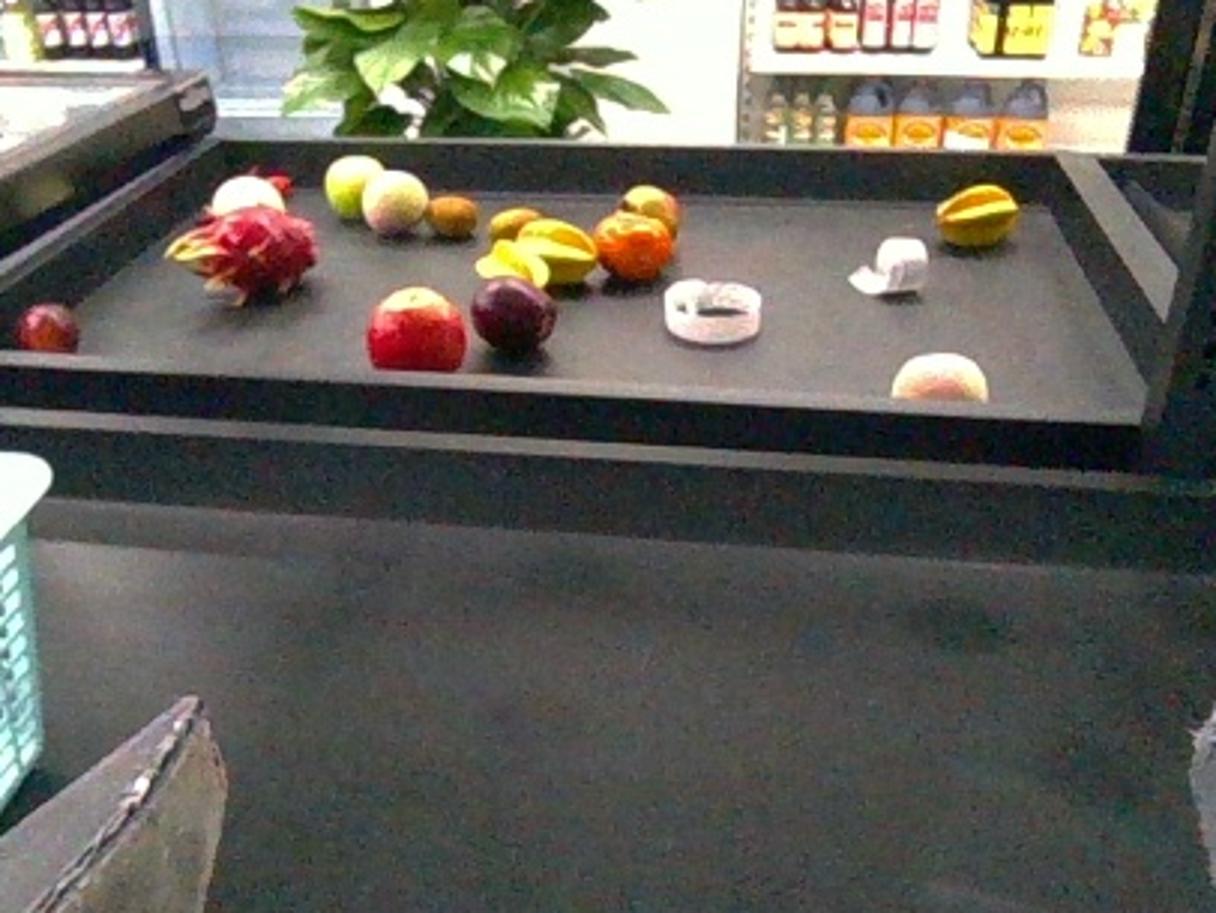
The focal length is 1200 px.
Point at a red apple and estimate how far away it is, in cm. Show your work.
Location: (417, 333)
Endpoints: (369, 329), (465, 329)
Apparent size = 465 − 369 = 96 px
True size ≈ 8.7 cm
Depth = focal length × true size / apparent size = 1200 × 8.7 / 96 = 108.8 cm
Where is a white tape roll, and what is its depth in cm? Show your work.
Location: (711, 312)
Endpoints: (667, 309), (760, 318)
Apparent size = √((760 − 667)² + (318 − 309)²) = 93 px
True size ≈ 9.3 cm
Depth = focal length × true size / apparent size = 1200 × 9.3 / 93 = 120.0 cm
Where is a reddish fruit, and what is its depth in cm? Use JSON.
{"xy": [46, 327], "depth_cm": 110.9}
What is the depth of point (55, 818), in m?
0.08
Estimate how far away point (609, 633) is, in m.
0.80
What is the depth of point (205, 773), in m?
0.09
